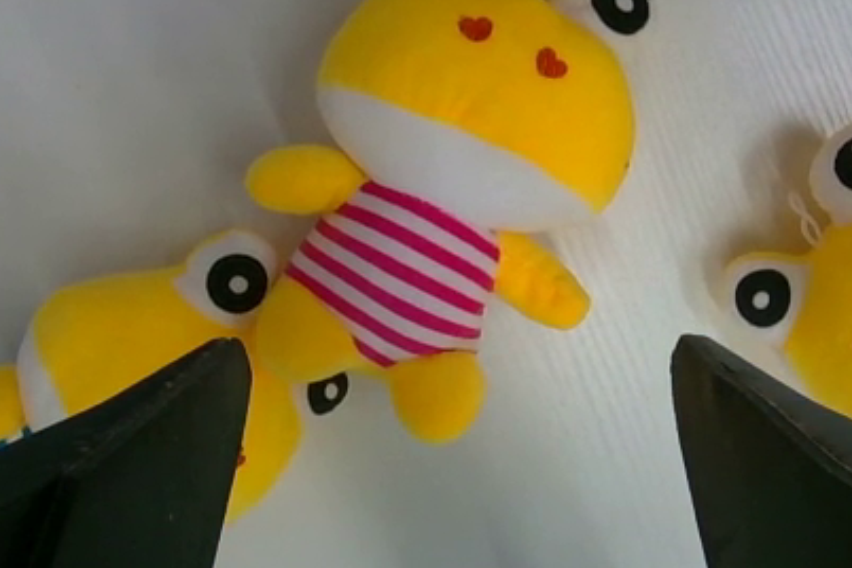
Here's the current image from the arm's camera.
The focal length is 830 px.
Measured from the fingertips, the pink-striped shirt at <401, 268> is 16.3 centimetres away.
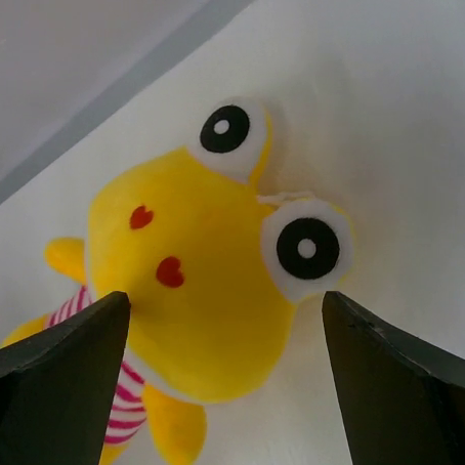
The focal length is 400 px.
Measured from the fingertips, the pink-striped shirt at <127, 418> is 9.8 centimetres away.
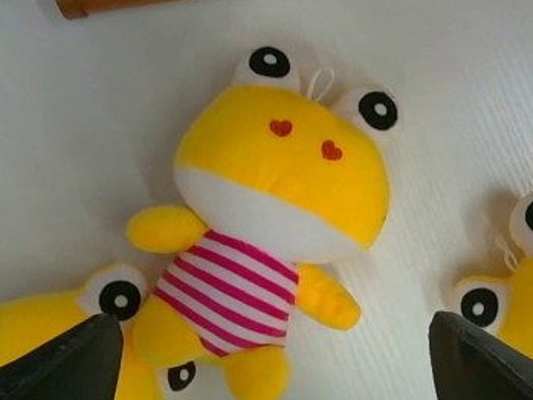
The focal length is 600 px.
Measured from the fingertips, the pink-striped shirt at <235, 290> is 18.1 centimetres away.
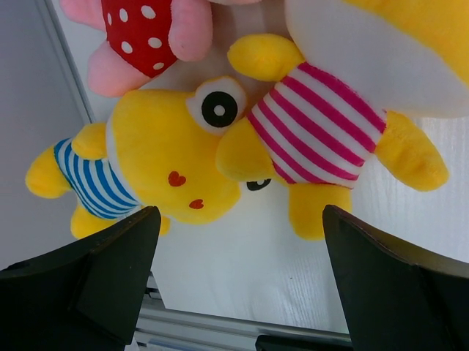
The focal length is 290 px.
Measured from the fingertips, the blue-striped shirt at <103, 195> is 14.7 centimetres away.
